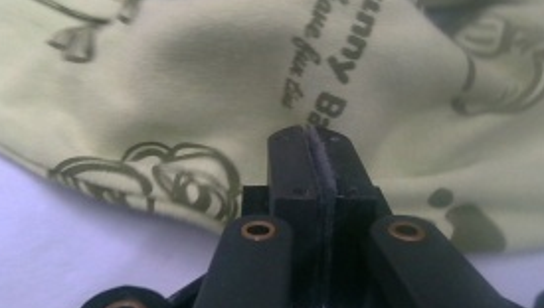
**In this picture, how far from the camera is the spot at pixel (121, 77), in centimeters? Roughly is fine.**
It's 10 centimeters away.

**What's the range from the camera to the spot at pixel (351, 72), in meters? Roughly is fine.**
0.10 meters.

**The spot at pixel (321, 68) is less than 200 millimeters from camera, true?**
Yes.

